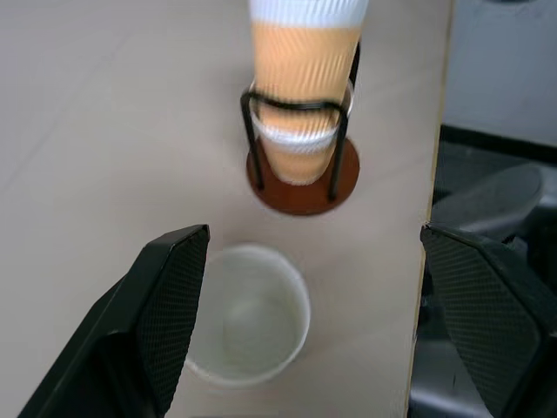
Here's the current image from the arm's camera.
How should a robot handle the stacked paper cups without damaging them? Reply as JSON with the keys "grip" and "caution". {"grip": "close gently around the sides", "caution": "squeezing too hard could crush the cups"}
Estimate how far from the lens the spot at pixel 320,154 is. 26.0 centimeters
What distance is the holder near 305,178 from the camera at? 29.7 centimeters
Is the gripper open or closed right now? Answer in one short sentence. The gripper is open.
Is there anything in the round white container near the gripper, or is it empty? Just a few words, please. It looks empty.
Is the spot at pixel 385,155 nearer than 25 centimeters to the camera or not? no
